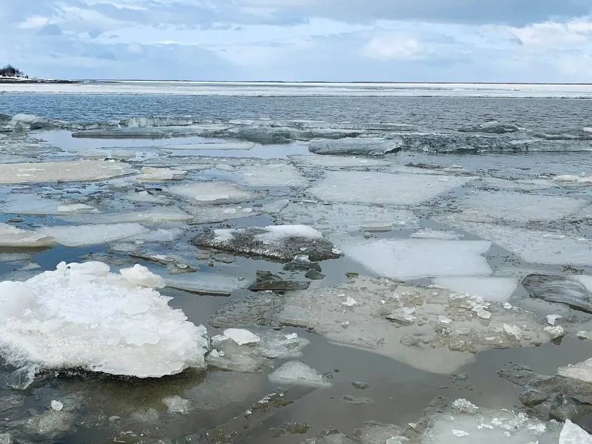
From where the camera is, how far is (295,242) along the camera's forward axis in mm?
4620

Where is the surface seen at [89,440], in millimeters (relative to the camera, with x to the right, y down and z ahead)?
(-801, 847, 2180)

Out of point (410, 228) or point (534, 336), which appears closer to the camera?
point (534, 336)

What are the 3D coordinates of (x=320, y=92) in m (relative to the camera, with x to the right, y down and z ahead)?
(2.69, -14.12, 62.03)

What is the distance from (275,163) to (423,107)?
22.7m

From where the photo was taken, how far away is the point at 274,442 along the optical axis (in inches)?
86.6

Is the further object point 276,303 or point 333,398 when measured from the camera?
point 276,303

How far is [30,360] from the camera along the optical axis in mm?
2712

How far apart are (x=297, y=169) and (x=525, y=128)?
36.1 feet

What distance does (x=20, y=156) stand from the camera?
1017 centimetres

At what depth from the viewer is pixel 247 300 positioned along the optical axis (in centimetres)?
359

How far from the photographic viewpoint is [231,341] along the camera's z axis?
9.90 ft

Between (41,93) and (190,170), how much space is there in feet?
143

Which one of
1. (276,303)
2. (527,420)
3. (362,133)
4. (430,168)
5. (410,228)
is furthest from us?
(362,133)

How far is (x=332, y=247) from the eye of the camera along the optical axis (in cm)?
466

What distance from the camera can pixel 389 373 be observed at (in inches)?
108

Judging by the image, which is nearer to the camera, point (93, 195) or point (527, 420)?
point (527, 420)

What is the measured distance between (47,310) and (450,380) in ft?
7.16

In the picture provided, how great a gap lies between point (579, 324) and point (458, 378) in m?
1.06

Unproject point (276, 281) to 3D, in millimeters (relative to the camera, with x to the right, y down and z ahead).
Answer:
(-133, 409, 3916)

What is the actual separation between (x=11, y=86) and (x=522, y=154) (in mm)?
57930

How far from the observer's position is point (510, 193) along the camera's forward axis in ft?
23.6

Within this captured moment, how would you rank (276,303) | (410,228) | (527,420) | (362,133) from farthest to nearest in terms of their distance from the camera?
1. (362,133)
2. (410,228)
3. (276,303)
4. (527,420)
